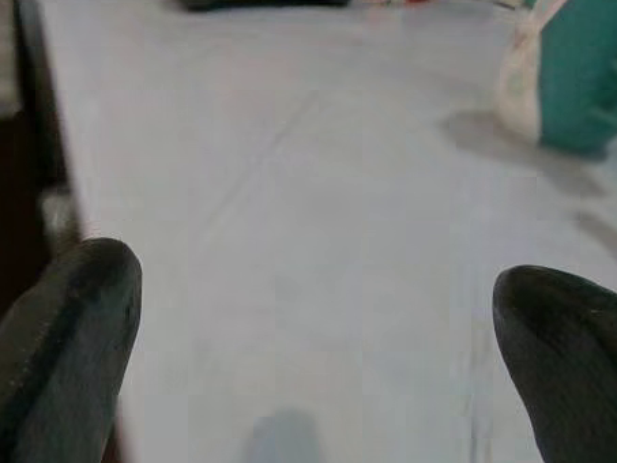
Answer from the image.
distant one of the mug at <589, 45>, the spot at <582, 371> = mug at <589, 45>
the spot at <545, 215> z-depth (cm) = 26
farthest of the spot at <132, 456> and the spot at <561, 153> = spot at <561, 153>
